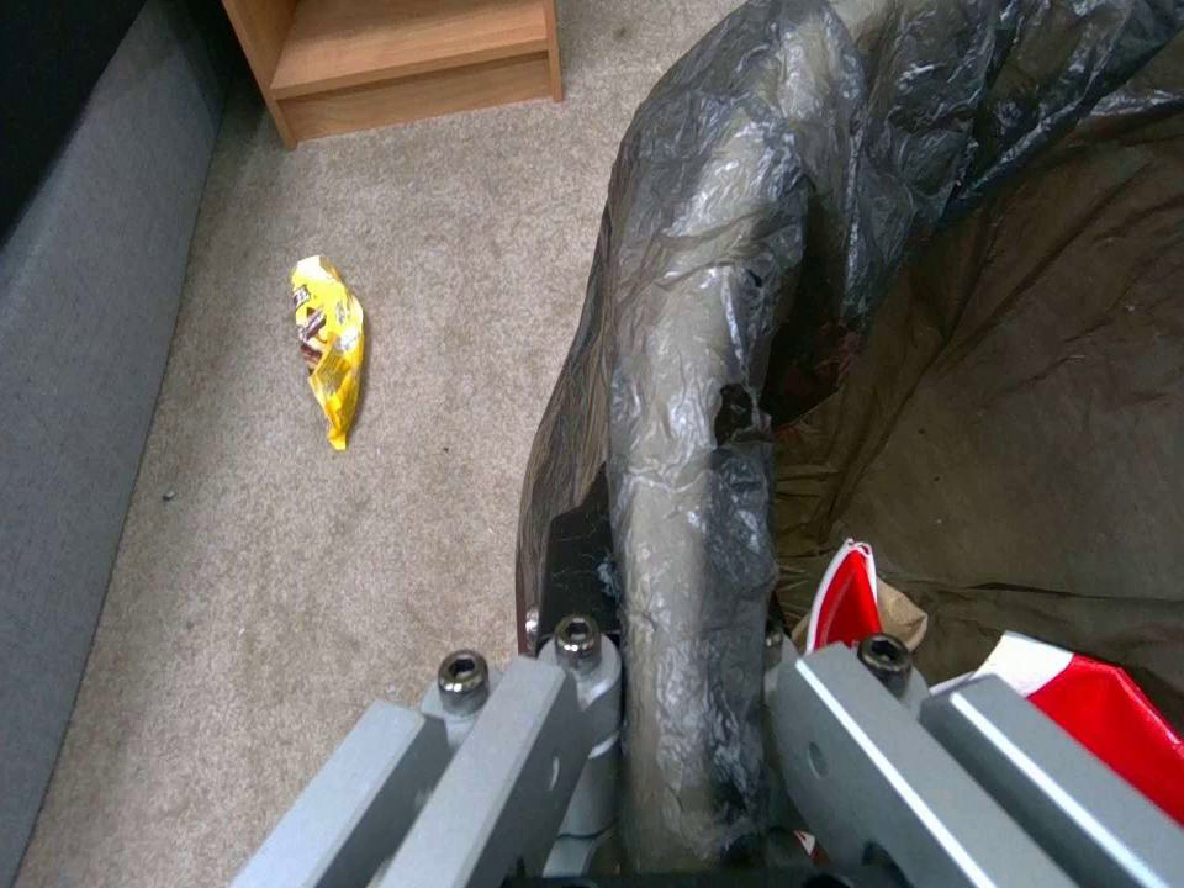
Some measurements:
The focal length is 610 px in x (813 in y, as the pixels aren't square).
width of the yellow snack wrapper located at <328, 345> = 6.8 cm
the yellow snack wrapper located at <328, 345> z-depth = 63.7 cm
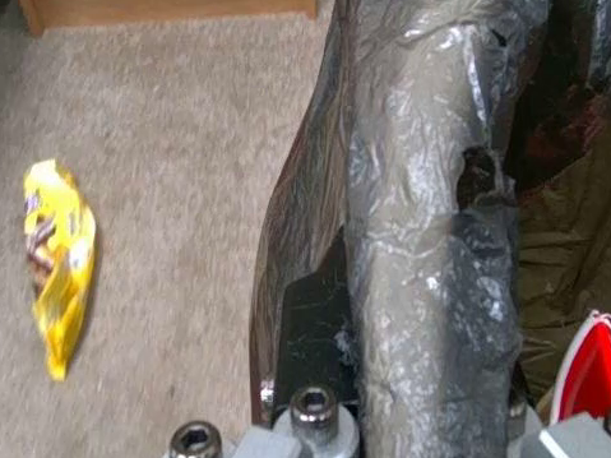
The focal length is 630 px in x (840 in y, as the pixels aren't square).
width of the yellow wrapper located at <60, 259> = 6.7 cm
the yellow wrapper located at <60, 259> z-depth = 62.0 cm
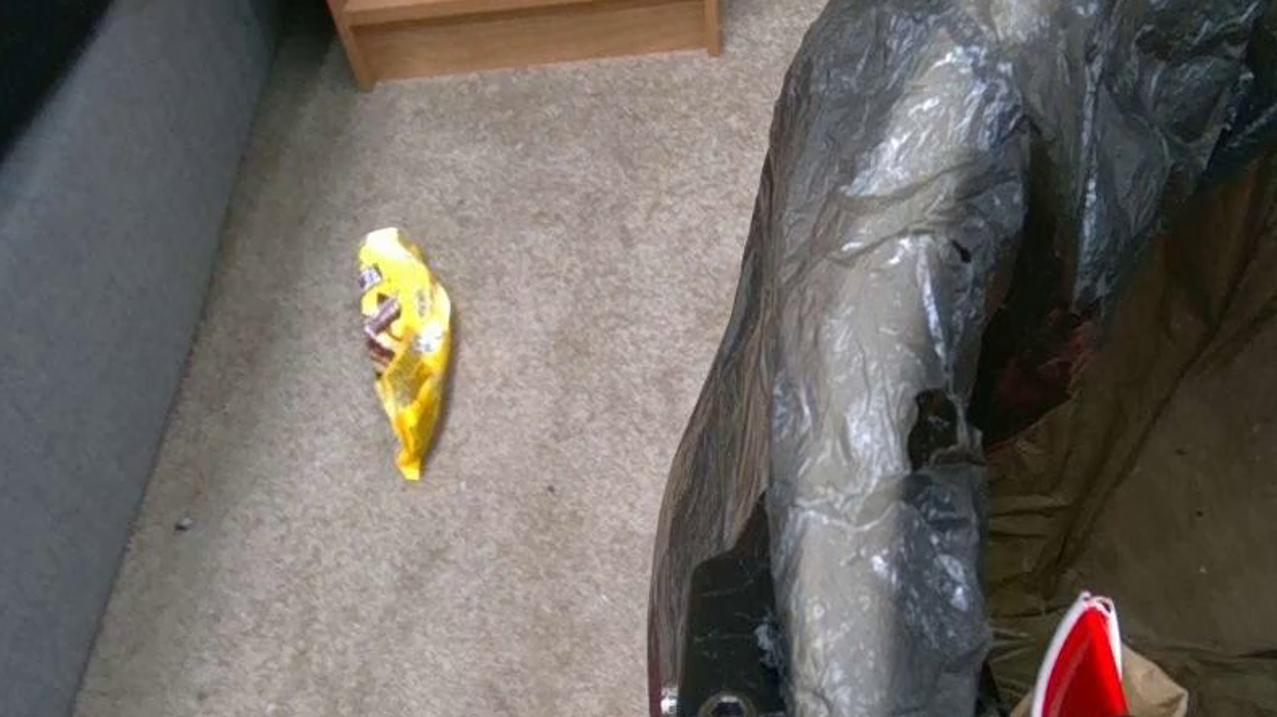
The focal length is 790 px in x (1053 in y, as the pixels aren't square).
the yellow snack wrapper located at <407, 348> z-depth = 63.3 cm
